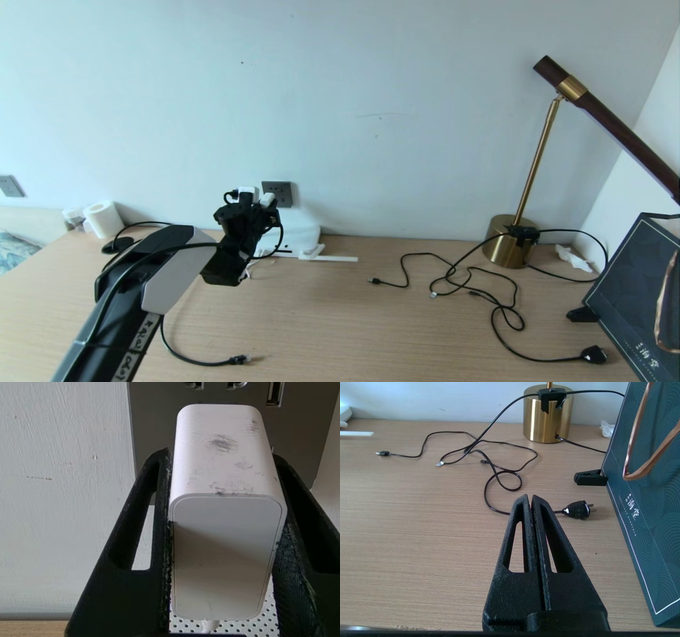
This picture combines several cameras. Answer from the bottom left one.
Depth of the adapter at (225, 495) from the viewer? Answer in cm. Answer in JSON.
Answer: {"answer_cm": 8.9}
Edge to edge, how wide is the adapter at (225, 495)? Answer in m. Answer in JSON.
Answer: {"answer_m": 0.030}
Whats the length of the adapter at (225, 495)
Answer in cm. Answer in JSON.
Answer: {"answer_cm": 7.1}
